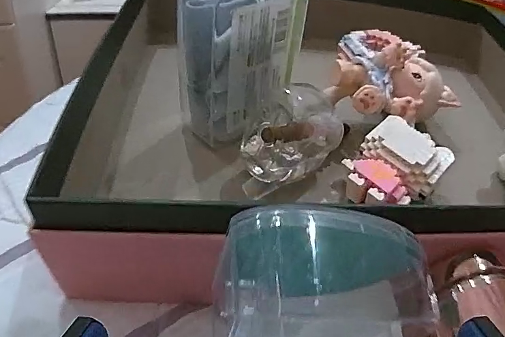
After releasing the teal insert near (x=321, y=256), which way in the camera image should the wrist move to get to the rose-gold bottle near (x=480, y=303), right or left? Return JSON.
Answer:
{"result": "right"}
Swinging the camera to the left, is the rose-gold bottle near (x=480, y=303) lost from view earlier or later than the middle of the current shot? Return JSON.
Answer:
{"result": "earlier"}
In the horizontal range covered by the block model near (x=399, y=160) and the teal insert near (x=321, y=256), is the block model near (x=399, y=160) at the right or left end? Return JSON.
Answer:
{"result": "right"}
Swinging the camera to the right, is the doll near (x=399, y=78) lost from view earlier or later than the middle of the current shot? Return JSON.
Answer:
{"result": "later"}
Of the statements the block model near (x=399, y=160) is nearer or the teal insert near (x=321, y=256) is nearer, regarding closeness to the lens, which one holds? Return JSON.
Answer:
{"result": "the teal insert is nearer"}
